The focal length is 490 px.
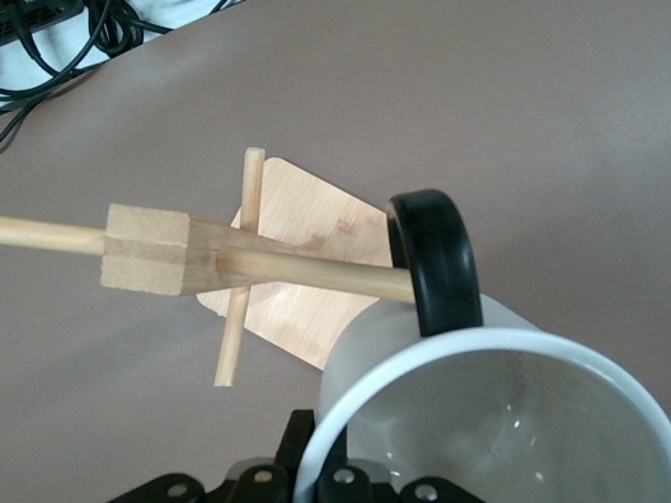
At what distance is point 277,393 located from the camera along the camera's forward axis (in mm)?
482

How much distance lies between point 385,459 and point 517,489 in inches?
2.02

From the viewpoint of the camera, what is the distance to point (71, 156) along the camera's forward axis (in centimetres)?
50.8

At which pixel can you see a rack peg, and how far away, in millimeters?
(305,269), 164 millimeters

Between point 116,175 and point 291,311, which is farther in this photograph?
point 116,175

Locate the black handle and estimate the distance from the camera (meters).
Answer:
(440,258), 0.123 meters

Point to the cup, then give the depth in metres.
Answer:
(522,455), 0.176 metres

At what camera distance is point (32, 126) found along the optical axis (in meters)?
0.514

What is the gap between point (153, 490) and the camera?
110 mm

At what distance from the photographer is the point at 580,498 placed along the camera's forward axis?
148 millimetres

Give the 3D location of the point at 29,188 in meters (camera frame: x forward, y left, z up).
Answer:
(0.510, 0.313, 0.064)

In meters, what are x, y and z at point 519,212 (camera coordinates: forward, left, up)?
(0.471, -0.177, 0.037)

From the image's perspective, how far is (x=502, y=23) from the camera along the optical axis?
1.576 ft

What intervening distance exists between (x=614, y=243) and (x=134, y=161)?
1.570 ft

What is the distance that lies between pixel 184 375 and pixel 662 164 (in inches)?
19.98

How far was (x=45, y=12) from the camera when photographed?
51.1 centimetres

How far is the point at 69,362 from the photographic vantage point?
1.637 feet

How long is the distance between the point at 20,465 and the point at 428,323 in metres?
0.547
